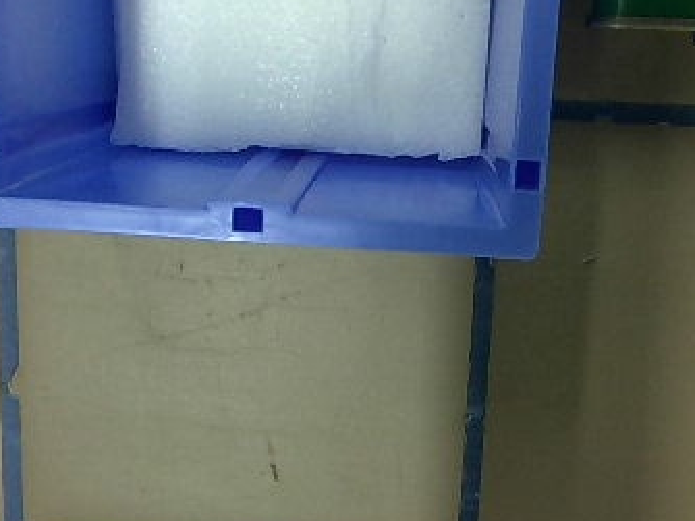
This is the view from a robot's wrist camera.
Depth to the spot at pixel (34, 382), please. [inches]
19.8

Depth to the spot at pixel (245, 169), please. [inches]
16.2

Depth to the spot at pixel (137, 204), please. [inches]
13.4

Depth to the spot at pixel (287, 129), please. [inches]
17.0

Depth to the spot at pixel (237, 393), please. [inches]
19.6

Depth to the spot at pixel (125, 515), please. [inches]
20.4

